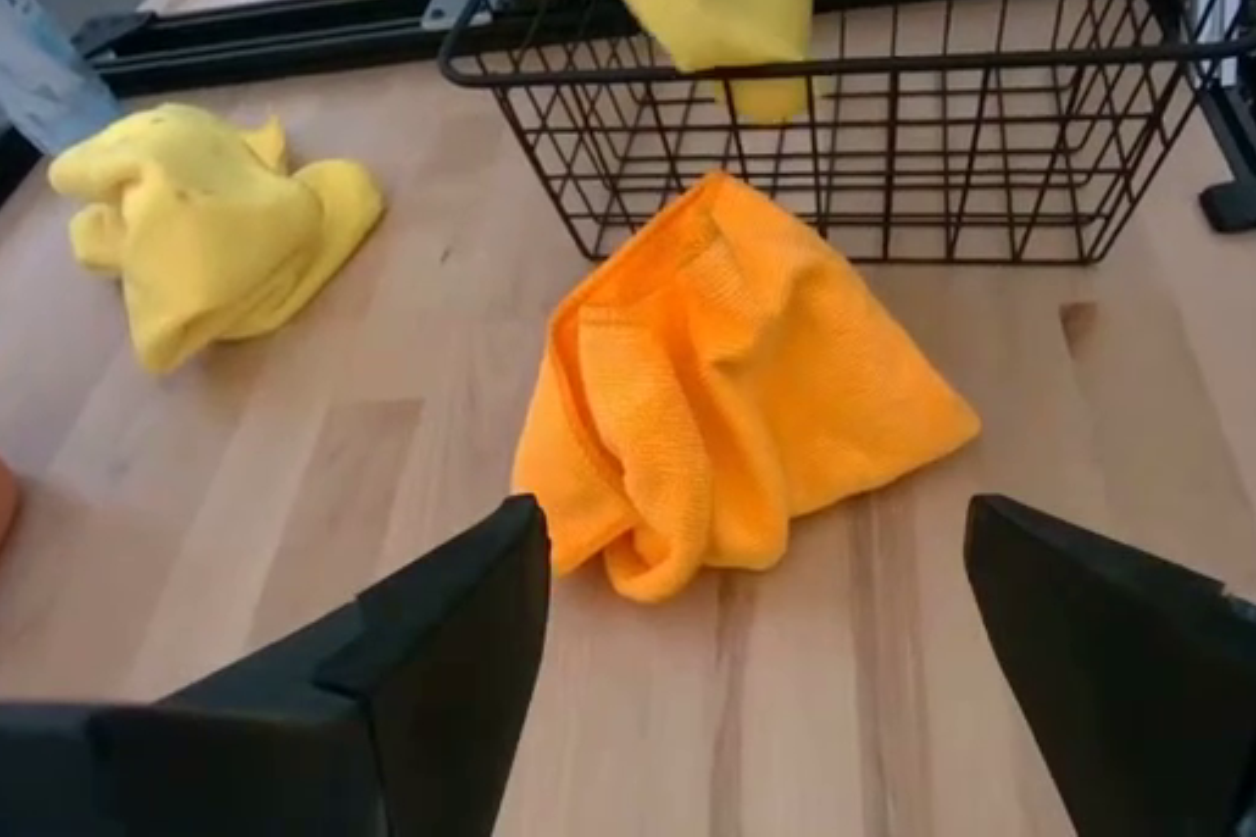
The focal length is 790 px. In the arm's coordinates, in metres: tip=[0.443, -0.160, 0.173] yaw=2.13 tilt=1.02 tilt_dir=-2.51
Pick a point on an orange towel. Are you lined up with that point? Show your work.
Orange towel: at (725, 398)
Spot straight below the gripper: (780, 810)
Offset right in the picture: about -0.008 m
Offset up in the picture: about 0.106 m
Picture right, in the arm's axes = (cos(yaw), sin(yaw)) = (cos(2.13), sin(2.13)) = (-0.531, 0.848)
Picture up, in the arm's axes = (-sin(yaw), cos(yaw)) = (-0.848, -0.531)
Move = offset right * picture right + offset up * picture up = -0.008 * (-0.531, 0.848) + 0.106 * (-0.848, -0.531) = (-0.086, -0.063) m
Target = tip + move = (0.443, -0.160) + (-0.086, -0.063) = (0.357, -0.223) m
Distance to move = sqrt((-0.086)^2 + (-0.063)^2) = 0.107 m
Lined up (within 0.02 m)? 0.107 >= 0.02, so no
